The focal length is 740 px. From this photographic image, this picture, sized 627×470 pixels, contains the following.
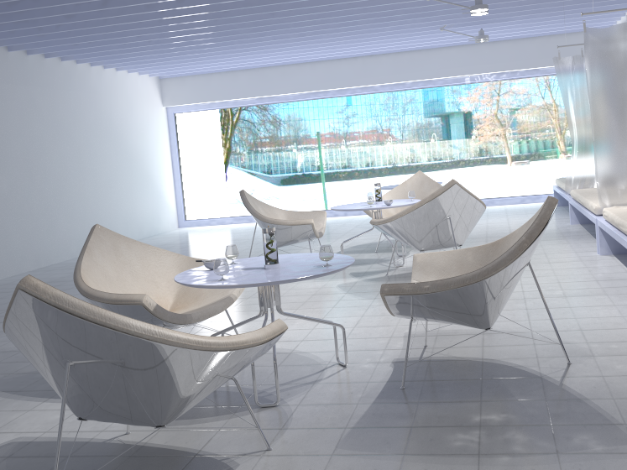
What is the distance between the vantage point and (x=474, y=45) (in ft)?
35.7

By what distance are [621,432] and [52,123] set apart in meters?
8.07

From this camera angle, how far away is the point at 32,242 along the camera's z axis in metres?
8.62

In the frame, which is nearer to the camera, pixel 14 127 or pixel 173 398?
pixel 173 398

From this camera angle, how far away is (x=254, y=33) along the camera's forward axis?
841cm

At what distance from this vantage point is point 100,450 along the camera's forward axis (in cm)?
287

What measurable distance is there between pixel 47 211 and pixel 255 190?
5332mm

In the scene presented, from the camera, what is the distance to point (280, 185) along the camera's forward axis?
13691 millimetres

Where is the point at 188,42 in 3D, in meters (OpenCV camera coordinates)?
(-1.50, -2.32, 8.94)

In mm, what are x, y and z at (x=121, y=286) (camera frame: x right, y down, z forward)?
(-1006, 268, 3971)

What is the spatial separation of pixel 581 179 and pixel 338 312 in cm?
444

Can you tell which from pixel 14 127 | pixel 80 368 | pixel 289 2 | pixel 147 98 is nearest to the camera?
pixel 80 368

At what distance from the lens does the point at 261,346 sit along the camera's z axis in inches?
97.2

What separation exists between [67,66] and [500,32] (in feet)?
18.9

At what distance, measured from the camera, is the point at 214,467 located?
8.54 feet

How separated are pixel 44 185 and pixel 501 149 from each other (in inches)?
296

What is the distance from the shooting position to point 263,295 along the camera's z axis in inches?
134

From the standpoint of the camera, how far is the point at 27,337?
2.34 meters

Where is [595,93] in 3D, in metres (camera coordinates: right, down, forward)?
(2.29, -1.15, 5.90)

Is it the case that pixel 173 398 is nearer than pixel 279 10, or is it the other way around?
pixel 173 398

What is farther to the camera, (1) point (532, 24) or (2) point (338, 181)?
(2) point (338, 181)

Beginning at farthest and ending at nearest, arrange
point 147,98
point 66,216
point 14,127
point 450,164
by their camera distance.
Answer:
point 450,164, point 147,98, point 66,216, point 14,127

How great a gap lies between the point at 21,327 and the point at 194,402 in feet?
1.90
